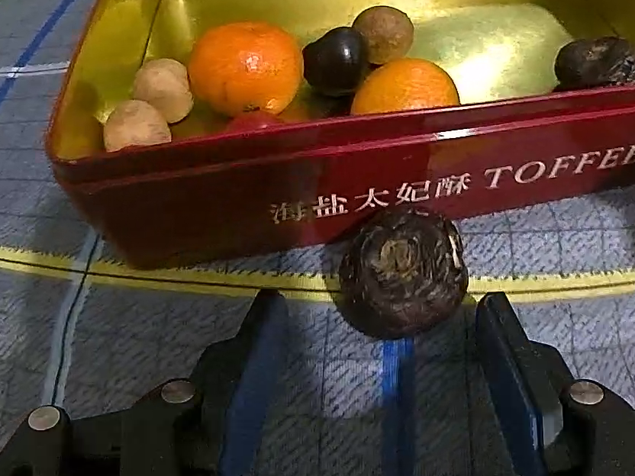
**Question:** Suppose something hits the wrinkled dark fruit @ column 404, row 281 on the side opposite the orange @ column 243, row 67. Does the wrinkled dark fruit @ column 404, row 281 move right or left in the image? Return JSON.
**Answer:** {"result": "left"}

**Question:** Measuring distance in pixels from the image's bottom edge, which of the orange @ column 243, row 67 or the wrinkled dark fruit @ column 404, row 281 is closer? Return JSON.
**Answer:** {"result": "the wrinkled dark fruit"}

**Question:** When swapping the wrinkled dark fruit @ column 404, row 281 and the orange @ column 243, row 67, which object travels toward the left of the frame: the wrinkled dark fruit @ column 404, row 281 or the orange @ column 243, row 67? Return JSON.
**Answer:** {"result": "the wrinkled dark fruit"}

